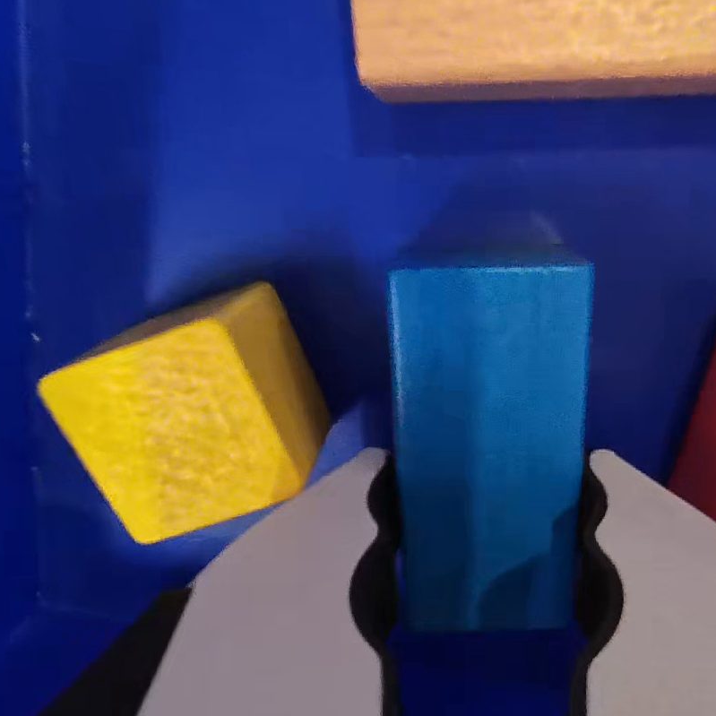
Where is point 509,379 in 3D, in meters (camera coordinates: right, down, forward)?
(0.023, 0.004, 0.107)

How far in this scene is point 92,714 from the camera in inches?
2.98

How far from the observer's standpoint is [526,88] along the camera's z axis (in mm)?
107

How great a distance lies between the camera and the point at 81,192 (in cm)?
14.1

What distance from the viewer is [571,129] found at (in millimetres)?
126

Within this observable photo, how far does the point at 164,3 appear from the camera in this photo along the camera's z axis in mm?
132

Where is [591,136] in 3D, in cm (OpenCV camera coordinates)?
(4.0, -3.6, 12.6)

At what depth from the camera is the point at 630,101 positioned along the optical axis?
0.123 meters

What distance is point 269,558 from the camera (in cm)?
9.8

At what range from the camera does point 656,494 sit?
0.104 meters

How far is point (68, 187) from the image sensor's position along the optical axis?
0.141m
